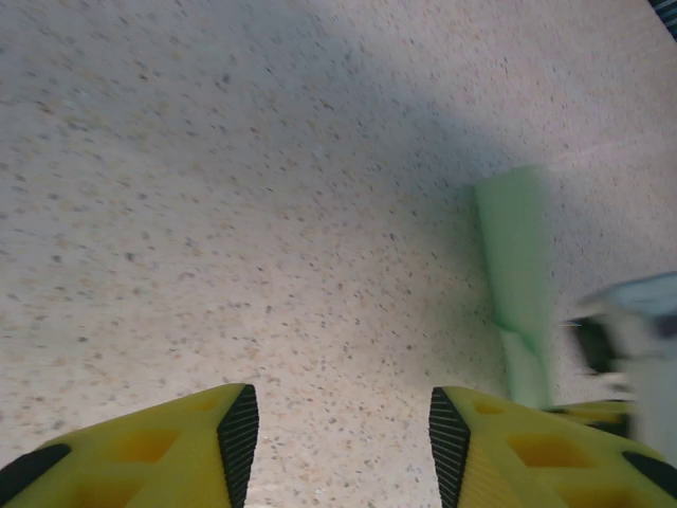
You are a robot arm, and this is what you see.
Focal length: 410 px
<question>Please tell me the depth of the spot at (342, 336) as seen from the camera. Answer in inches. No need to be exact. Return JSON.</question>
<answer>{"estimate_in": 10}</answer>
<question>Please tell me the depth of the spot at (608, 261) as seen from the camera. Answer in inches. No need to be exact. Return JSON.</question>
<answer>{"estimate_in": 17}</answer>
<question>Please tell me the depth of the spot at (627, 144) as seen from the camera. Answer in inches. No need to be exact. Return JSON.</question>
<answer>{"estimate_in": 19}</answer>
<question>Please tell me the depth of the spot at (261, 25) as seen from the camera. Answer in inches. No need to be exact. Return JSON.</question>
<answer>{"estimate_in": 9}</answer>
